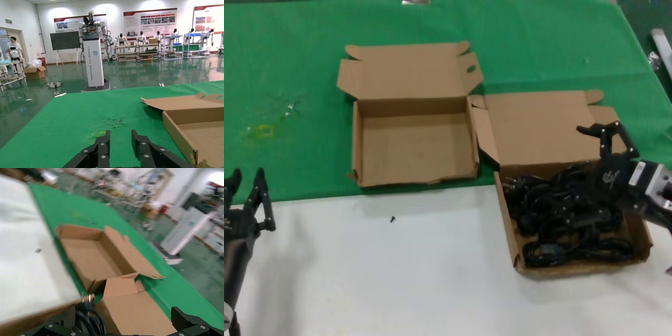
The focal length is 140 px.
Of the spot at column 187, row 201 and the empty box at column 94, row 255, the lower depth value goes to the empty box at column 94, row 255.
The direct distance between the empty box at column 94, row 255 and the spot at column 158, row 205 works out to 577 cm.
Comparing how far the spot at column 139, row 313 and the spot at column 205, row 218 are from the camera, the farther is the spot at column 205, row 218.
As the crow flies, the spot at column 205, row 218 to the spot at column 193, row 259 is 209 cm.
